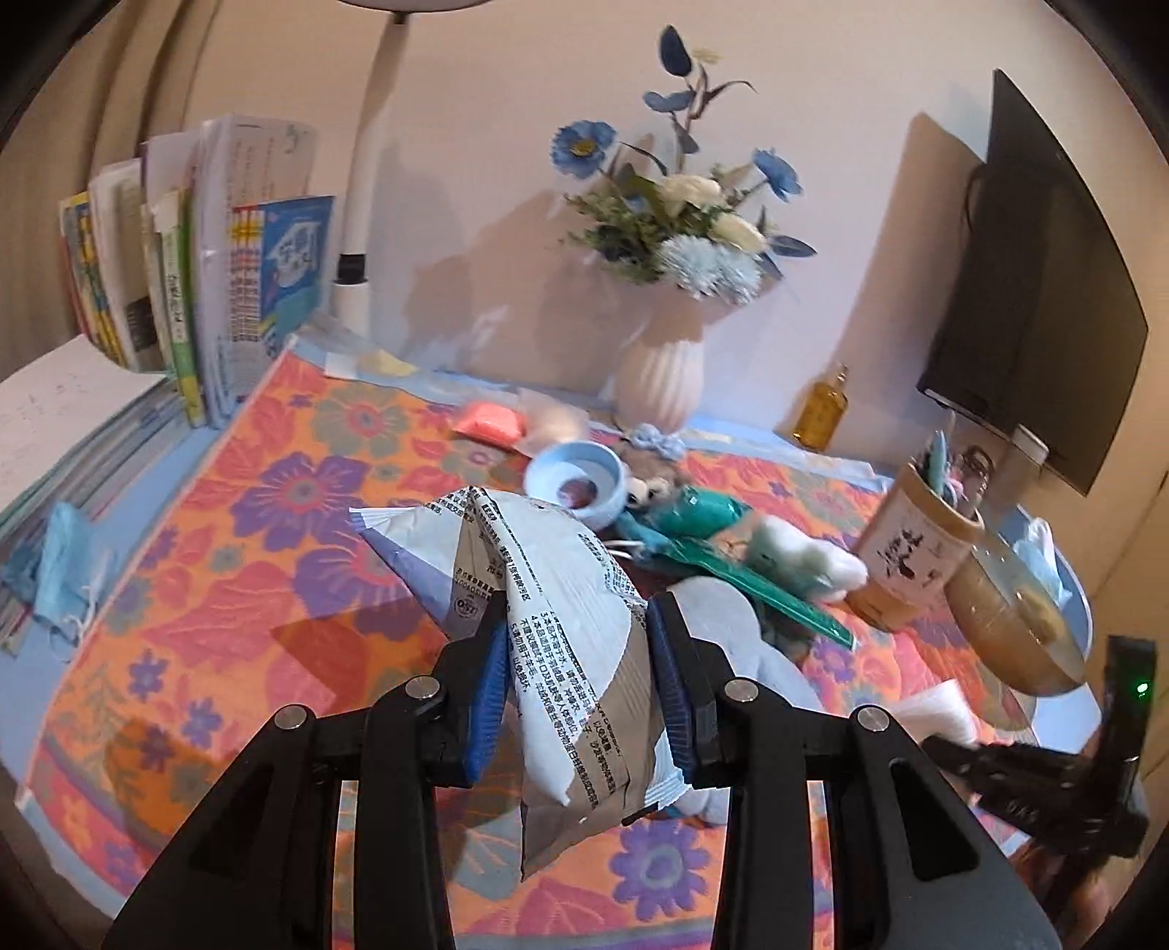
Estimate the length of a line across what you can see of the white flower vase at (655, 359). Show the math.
Actual size ≈ 8.5 cm
Opposite edges: (621, 356), (703, 364)
Apparent size = √((703 − 621)² + (364 − 356)²) = 82 px
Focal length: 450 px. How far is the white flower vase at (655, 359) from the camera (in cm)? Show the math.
Depth = focal length × actual size ÷ apparent size = 450 × 8.5 ÷ 82 = 46.6 cm
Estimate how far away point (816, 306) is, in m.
0.501
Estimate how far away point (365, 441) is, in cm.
35.7
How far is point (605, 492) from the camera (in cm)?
30.5
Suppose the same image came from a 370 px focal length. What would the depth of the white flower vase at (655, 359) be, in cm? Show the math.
Depth = focal length × actual size ÷ apparent size = 370 × 8.5 ÷ 82 = 38.4 cm
